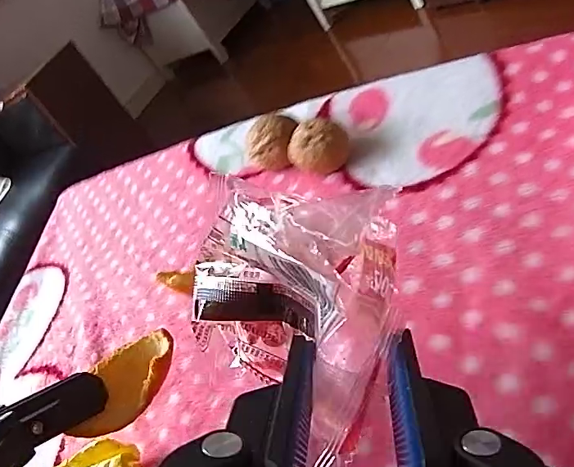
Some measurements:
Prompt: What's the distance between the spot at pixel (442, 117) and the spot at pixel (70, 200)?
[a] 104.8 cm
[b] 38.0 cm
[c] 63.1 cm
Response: b

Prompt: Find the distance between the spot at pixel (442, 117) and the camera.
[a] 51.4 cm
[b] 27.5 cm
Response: b

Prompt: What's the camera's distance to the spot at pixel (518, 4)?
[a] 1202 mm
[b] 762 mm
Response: a

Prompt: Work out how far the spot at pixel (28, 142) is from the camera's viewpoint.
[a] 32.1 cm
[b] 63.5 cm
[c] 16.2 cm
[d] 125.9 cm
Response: d

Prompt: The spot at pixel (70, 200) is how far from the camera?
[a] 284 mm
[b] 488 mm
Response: b

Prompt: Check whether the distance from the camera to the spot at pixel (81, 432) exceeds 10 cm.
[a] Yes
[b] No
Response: a

